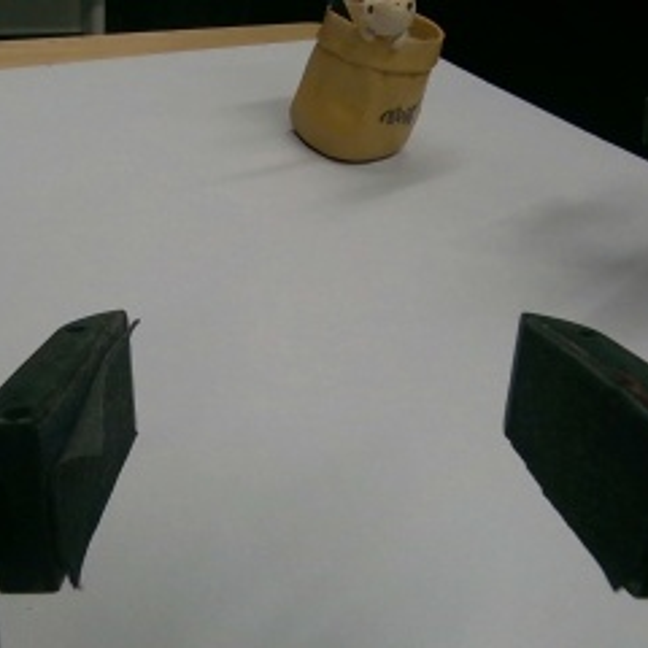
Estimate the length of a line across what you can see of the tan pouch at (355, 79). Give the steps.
Physical span ≈ 7.5 cm
Edge pixels: (307, 61), (419, 103)
Span in pixels = sqrt((419 - 307)^2 + (103 - 61)^2) = 120 px
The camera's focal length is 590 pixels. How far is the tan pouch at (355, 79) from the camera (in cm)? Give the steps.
Depth = focal length * physical span / span in pixels = 590 * 7.5 / 120 = 36.9 cm
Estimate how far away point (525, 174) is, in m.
0.428
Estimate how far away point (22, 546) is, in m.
0.070
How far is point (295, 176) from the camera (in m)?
0.355
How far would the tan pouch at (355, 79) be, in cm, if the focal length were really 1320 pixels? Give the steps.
Depth = focal length * physical span / span in pixels = 1320 * 7.5 / 120 = 82.5 cm
